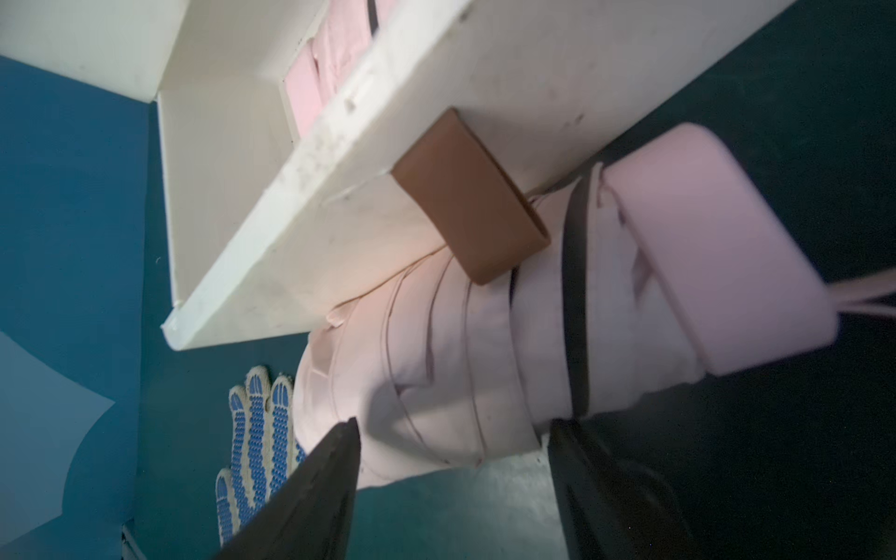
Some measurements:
### How much lateral travel brings the tool tip in line with the blue-dotted work glove? Measure in cm. No need to be exact.
Left: 13 centimetres

### Moving forward 6 centimetres along where it's aimed, does the hand stay short of the blue-dotted work glove?
Yes

